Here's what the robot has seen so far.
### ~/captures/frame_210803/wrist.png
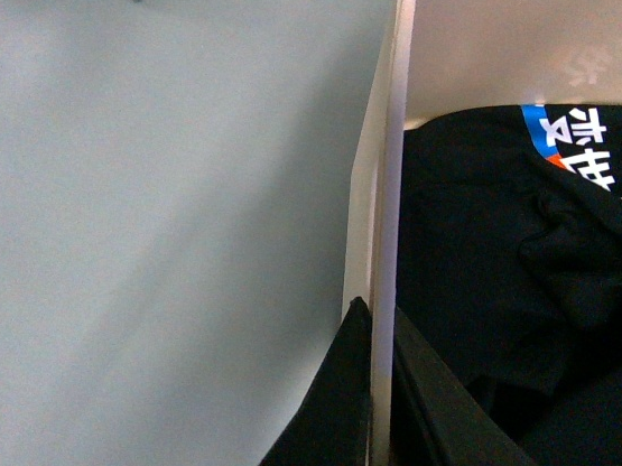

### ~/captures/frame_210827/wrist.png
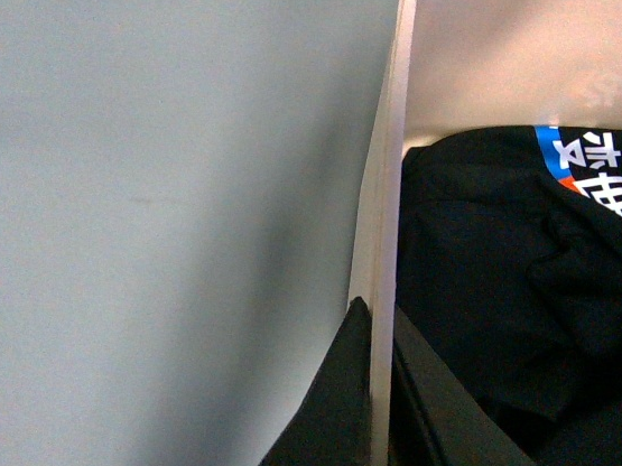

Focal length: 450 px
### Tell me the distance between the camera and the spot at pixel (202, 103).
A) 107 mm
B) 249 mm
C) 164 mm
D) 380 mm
D

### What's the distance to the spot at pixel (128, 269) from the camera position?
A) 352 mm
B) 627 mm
A

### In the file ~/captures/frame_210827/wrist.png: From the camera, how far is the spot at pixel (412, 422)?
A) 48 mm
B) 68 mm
B

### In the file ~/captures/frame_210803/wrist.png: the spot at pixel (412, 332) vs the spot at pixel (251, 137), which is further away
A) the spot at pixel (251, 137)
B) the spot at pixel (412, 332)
A

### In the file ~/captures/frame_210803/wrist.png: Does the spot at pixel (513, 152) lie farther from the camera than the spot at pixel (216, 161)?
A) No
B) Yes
A

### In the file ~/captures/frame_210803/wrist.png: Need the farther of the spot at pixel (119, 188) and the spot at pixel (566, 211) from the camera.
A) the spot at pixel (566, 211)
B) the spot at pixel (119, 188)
B

